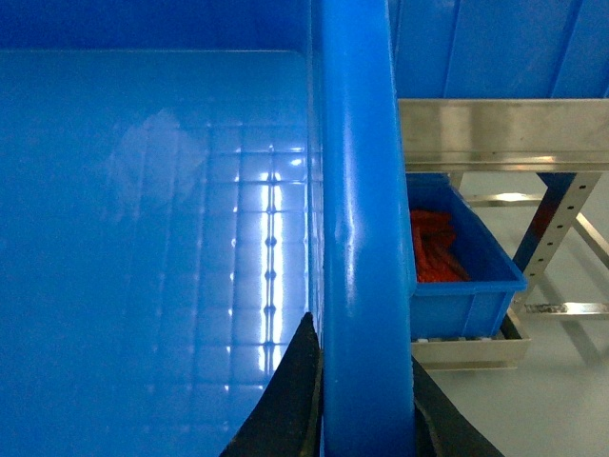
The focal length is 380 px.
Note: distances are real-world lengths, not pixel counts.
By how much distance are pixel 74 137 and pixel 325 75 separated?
0.781 feet

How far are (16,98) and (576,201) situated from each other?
0.863 m

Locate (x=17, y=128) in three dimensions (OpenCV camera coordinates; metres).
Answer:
(-0.203, -0.074, 0.259)

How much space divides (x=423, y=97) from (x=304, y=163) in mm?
300

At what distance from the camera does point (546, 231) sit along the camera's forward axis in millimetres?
825

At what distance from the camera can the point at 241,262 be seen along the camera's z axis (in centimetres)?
23.5

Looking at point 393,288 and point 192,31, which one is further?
point 192,31

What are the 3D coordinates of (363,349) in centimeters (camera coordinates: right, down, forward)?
(0.9, 2.1, 7.0)

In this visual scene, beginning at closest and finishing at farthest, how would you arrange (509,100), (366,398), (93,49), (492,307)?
(366,398) → (93,49) → (509,100) → (492,307)

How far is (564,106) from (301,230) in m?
0.449

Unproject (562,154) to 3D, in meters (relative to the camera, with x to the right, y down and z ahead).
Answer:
(0.350, -0.114, 0.530)

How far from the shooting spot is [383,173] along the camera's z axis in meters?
0.080

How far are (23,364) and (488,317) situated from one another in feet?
2.858

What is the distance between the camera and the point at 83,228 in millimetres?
240

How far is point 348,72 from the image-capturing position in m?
0.088

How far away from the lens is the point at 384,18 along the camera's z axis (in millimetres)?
94

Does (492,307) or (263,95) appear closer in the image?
(263,95)

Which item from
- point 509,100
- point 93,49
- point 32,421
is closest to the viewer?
point 32,421

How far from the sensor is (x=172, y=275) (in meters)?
0.232

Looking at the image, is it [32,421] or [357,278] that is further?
[32,421]

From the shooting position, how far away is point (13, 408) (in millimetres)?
207

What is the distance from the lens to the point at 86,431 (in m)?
0.203
